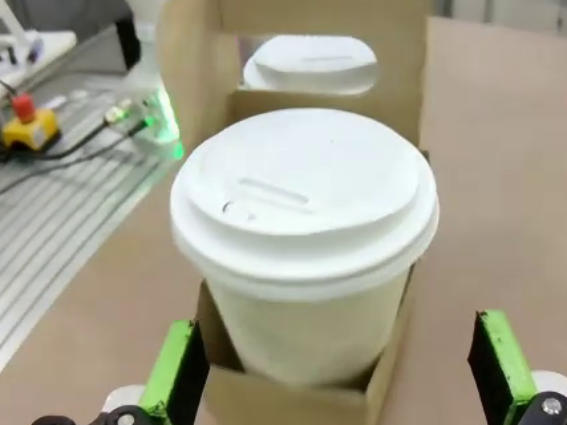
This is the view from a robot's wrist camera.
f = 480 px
Could you estimate how far pixel <190, 185> is from the camera, in cm? Digits only. 14.6
delta depth the carrier seen at <290, 411> vs pixel <241, 13>, in cm? Digits only. 3.2
Depth comparison between pixel <130, 75> and pixel <292, 356>: which is farther? pixel <130, 75>
How far does the camera sit from pixel <222, 106>, in cm? Digits only. 19.5
When you look at this photo, can you tell me which of the two, pixel <126, 419> or pixel <142, 8>, is positioned farther away from the camera that took it? pixel <142, 8>
